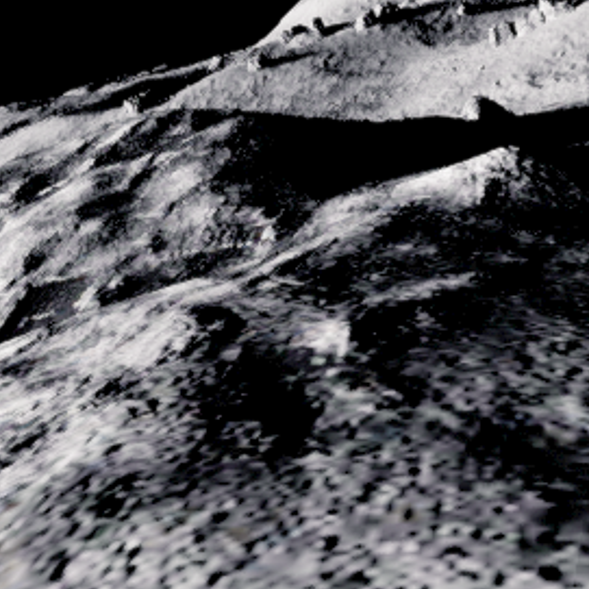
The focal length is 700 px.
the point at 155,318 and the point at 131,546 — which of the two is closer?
the point at 131,546

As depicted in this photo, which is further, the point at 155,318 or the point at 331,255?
the point at 331,255

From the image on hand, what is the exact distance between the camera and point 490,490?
3.61ft

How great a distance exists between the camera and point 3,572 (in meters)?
1.17

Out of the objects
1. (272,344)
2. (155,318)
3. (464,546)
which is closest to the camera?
(464,546)

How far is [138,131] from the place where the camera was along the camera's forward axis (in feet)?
22.0

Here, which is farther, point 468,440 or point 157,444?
point 157,444

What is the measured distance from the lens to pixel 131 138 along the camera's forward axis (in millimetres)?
6577

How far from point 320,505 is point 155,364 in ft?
3.16

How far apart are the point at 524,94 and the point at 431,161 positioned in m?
61.4

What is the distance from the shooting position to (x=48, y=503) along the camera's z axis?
1356 mm

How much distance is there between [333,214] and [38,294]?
1824mm

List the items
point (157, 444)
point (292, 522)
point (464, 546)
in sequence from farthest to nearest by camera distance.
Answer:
point (157, 444), point (292, 522), point (464, 546)

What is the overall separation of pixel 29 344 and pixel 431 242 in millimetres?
1647

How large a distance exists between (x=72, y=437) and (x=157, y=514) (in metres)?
0.49

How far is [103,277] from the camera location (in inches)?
167

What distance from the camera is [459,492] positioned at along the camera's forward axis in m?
1.11

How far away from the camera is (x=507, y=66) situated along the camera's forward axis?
235 ft

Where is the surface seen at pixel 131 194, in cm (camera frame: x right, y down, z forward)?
(-118, -68, 549)

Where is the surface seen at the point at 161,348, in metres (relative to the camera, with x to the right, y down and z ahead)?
(-0.39, 0.18, 2.15)

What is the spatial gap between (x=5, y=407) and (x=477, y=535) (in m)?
1.59

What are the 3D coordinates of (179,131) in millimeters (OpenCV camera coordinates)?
(-965, -1341, 6530)

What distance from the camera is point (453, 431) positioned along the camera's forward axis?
133 cm
